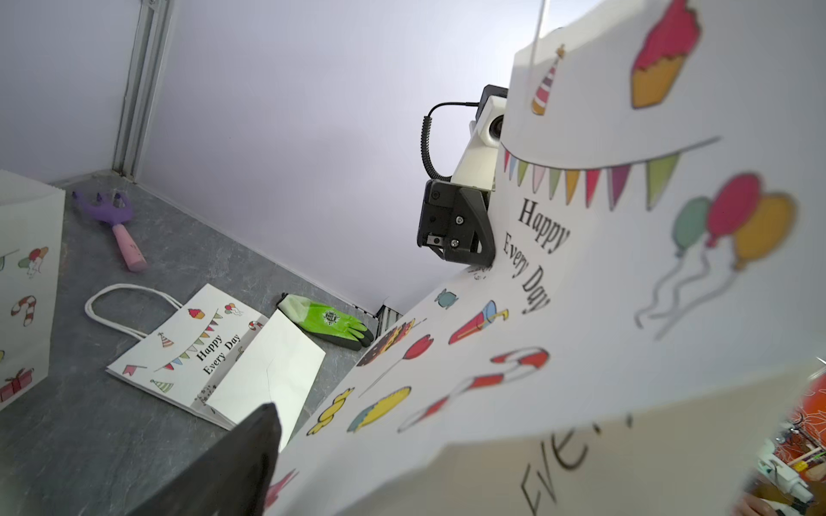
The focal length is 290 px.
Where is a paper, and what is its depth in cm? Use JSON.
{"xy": [276, 368], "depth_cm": 53.8}
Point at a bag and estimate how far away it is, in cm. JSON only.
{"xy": [589, 427], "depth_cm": 7.4}
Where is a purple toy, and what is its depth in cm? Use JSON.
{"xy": [104, 212], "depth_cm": 55.1}
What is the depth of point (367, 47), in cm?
60.1
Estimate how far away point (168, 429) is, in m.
0.402
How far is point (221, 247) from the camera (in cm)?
68.9
